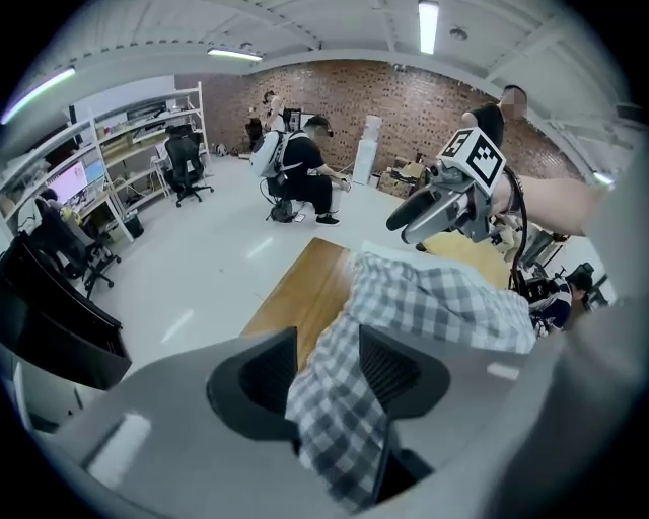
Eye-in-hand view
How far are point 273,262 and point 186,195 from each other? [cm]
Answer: It comes to 200.1 cm.
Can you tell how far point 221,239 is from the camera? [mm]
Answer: Somewhere near 1347 mm.
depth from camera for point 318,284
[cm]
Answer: Looks like 33.8 cm.
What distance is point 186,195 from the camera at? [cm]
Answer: 178.2 cm, roughly.
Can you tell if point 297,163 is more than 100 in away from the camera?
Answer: No
